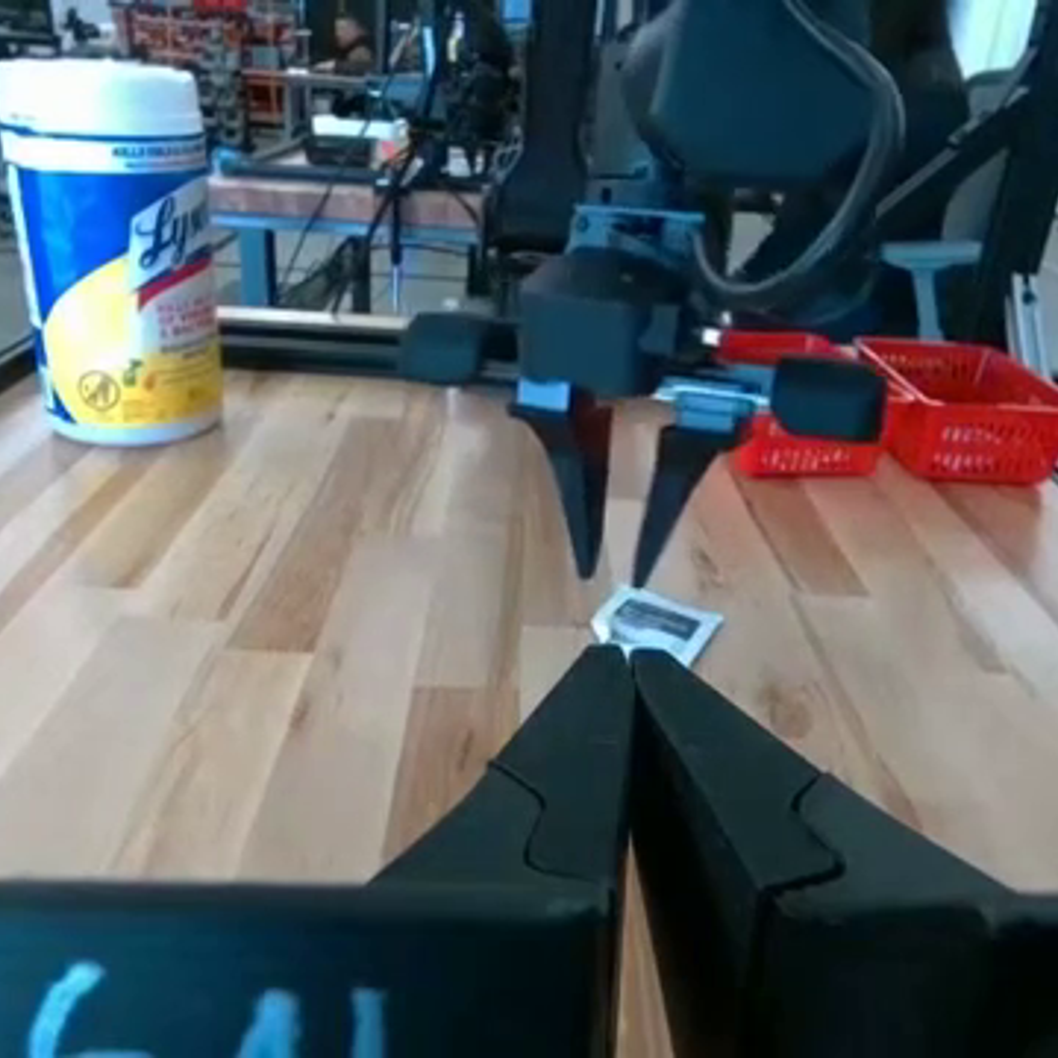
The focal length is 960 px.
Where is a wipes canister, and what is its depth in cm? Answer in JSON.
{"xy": [98, 119], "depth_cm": 50.1}
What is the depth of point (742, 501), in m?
0.579
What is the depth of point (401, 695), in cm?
38.5
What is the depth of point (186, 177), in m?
0.544
